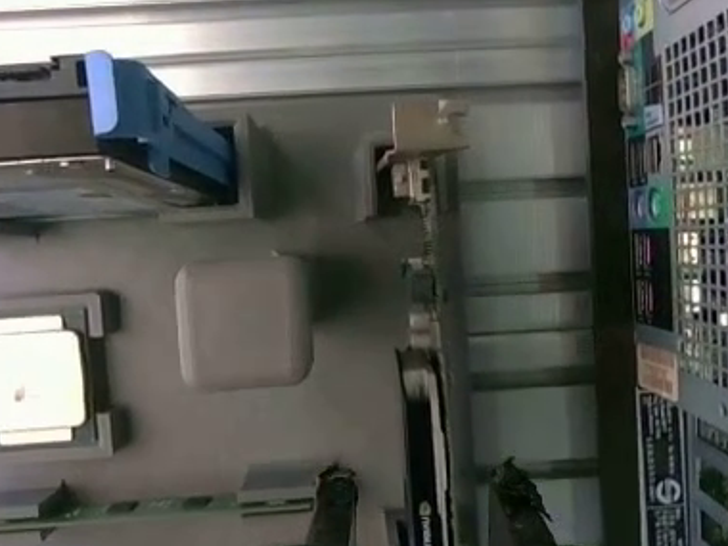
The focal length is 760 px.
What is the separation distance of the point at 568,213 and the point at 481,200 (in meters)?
0.036

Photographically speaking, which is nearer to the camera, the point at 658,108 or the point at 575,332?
the point at 658,108

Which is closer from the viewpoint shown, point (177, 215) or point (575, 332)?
point (177, 215)

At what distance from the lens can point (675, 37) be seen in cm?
24.3

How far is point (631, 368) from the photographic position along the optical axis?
11.68 inches

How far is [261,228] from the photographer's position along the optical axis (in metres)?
0.306

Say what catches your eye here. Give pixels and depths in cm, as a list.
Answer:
- silver bracket [422,140]: 18.6 cm
- gpu [430,458]: 23.4 cm

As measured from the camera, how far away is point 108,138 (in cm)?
15.9

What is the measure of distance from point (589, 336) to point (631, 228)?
0.165 feet

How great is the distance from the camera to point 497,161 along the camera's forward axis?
31.2cm

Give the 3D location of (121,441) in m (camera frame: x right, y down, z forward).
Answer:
(-0.098, 0.068, 0.308)

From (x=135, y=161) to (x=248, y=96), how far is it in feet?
0.487

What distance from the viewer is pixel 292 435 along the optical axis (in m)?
0.310

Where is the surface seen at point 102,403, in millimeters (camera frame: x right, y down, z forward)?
(-103, 52, 302)

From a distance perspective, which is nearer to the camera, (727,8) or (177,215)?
(727,8)

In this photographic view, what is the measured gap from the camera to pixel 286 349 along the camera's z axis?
168 mm

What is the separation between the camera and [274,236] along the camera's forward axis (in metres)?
0.307

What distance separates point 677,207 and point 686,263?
0.063 feet
